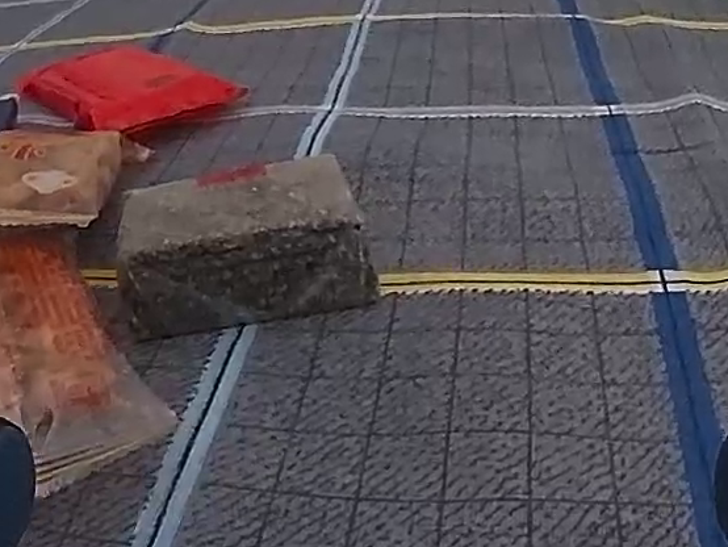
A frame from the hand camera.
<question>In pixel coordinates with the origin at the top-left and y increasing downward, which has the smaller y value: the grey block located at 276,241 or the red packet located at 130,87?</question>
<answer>the red packet</answer>
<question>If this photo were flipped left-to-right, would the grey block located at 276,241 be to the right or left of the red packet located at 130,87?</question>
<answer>left</answer>
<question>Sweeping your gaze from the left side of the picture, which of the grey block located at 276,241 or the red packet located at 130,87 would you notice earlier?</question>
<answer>the red packet</answer>
